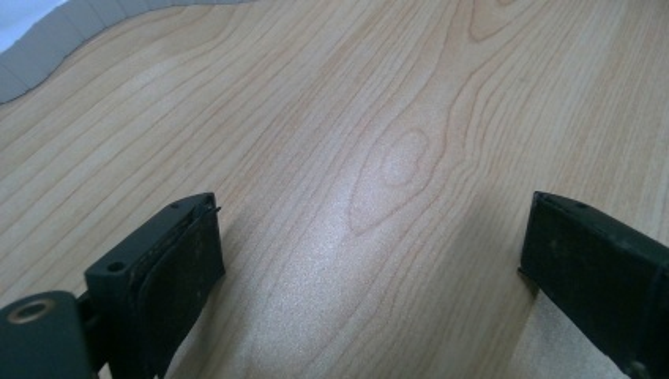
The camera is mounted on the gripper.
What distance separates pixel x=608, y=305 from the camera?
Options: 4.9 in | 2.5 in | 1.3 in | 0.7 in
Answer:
2.5 in
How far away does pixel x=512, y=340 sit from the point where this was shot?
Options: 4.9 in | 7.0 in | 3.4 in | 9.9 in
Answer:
3.4 in
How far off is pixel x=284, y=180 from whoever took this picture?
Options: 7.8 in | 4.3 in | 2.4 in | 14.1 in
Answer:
4.3 in
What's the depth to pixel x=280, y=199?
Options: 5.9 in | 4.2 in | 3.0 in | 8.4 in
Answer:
4.2 in
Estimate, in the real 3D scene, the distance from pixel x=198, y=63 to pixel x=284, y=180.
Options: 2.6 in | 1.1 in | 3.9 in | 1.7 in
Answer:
2.6 in
